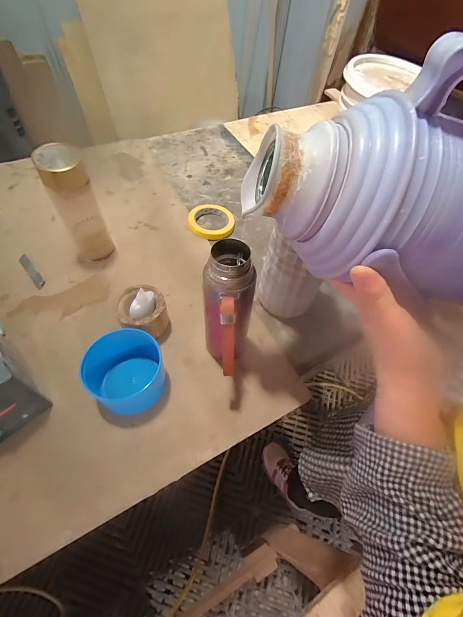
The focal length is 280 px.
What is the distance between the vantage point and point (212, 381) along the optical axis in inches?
17.72

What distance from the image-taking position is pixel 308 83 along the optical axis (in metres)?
1.823

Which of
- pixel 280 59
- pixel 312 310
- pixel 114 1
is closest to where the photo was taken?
pixel 312 310

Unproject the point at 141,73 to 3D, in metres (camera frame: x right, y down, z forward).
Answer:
(-0.482, -1.254, 1.511)

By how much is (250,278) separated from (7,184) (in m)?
0.695

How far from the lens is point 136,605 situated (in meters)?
0.846

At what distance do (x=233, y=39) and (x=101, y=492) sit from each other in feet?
6.877

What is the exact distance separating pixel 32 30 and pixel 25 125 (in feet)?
2.060

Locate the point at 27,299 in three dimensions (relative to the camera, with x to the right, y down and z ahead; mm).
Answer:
(-368, -17, 512)

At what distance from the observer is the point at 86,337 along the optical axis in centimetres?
48.5

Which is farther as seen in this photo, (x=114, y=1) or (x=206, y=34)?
(x=206, y=34)

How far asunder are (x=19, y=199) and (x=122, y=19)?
1.256 meters

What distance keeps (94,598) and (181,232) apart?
1.090 meters

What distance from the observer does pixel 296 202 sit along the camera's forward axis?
22.7cm

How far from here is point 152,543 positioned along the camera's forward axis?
3.087 ft

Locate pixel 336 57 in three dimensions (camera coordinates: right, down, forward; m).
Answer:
(0.580, -1.386, 1.562)

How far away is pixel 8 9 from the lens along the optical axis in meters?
1.434

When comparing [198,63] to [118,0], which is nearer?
[118,0]

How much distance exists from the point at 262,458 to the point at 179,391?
771mm

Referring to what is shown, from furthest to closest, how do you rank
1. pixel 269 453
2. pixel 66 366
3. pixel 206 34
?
pixel 206 34, pixel 269 453, pixel 66 366

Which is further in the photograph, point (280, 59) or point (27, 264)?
point (280, 59)

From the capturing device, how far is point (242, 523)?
961mm

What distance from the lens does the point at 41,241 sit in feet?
1.955
